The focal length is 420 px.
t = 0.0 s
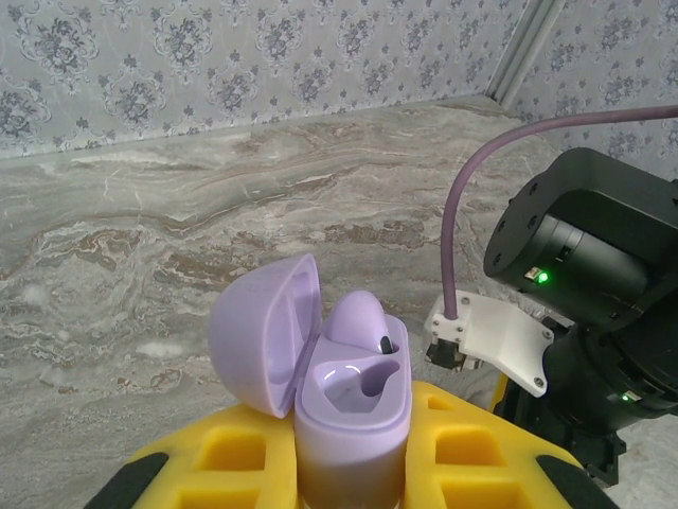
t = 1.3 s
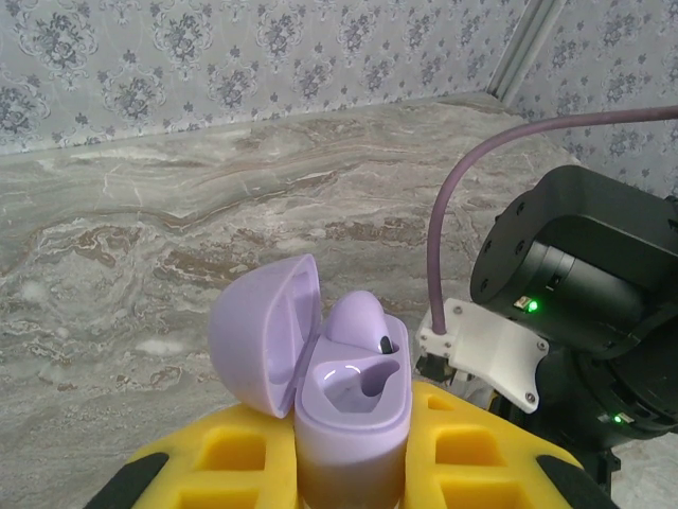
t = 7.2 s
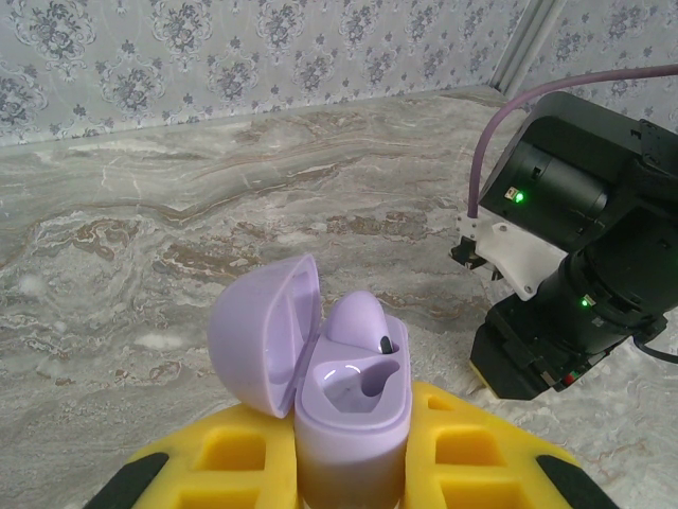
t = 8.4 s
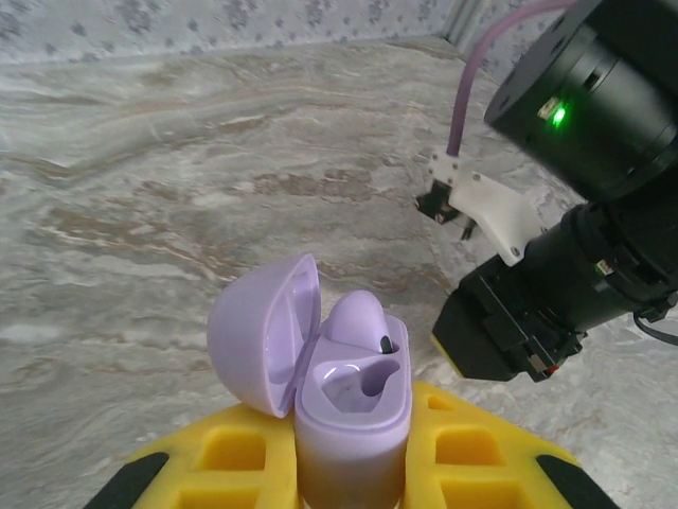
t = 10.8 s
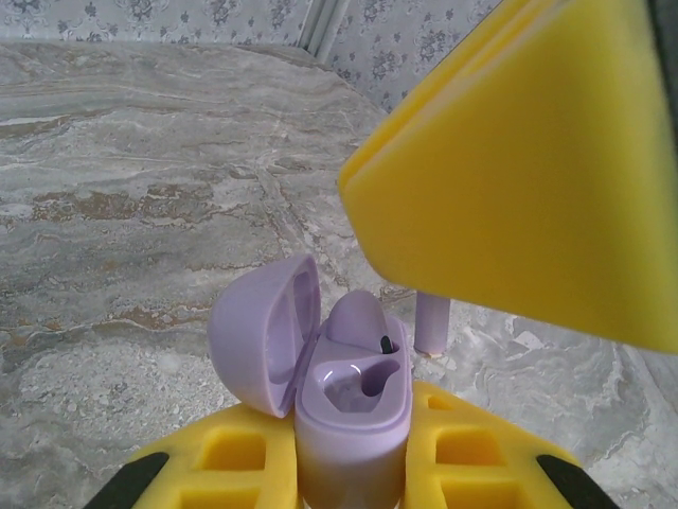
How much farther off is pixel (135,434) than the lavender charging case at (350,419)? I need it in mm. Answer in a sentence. The depth gap between the lavender charging case at (350,419) and the farther pixel (135,434) is 131 millimeters.
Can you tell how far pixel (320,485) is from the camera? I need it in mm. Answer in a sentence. The camera's distance to pixel (320,485) comes out to 67 millimeters.
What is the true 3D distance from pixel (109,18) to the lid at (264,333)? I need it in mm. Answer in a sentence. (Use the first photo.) The Euclidean distance from pixel (109,18) to the lid at (264,333) measures 461 millimeters.
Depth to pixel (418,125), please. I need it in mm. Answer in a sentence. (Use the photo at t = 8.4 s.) Measured from the camera, pixel (418,125) is 509 millimeters away.
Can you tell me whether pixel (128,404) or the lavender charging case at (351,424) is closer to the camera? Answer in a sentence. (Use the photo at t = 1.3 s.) Out of pixel (128,404) and the lavender charging case at (351,424), closest to the camera is the lavender charging case at (351,424).
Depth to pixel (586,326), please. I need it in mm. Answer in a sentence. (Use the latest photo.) From the lens, pixel (586,326) is about 43 millimeters away.
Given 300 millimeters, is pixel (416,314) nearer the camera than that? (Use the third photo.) No.
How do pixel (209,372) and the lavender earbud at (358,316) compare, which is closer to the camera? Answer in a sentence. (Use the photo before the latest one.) Pixel (209,372) and the lavender earbud at (358,316) differ in depth, and the closer of them is the lavender earbud at (358,316).
